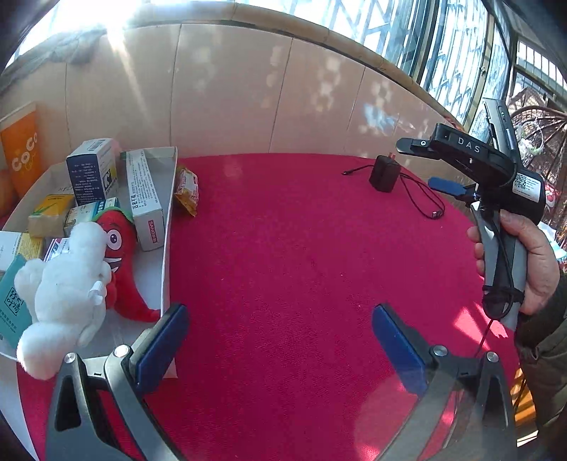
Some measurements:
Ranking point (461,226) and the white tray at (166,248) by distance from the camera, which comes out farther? point (461,226)
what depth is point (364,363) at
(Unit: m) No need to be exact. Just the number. 0.15
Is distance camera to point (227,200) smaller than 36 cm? Yes
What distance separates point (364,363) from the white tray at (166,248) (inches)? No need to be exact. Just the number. 7
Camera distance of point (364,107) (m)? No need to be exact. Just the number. 0.44
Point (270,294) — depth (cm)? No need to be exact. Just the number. 19
